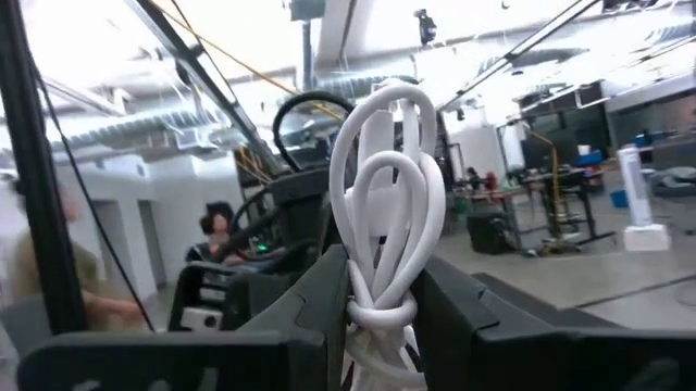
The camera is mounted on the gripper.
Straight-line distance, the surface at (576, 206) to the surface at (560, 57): 7ft.
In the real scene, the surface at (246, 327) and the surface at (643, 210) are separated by 16ft, point to point.
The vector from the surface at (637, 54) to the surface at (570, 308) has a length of 13ft.
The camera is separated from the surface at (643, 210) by 12ft.
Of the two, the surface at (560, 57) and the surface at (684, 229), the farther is the surface at (560, 57).
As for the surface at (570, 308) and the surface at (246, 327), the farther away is the surface at (570, 308).
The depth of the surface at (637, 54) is 15ft.
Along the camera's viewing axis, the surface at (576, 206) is 15ft out.
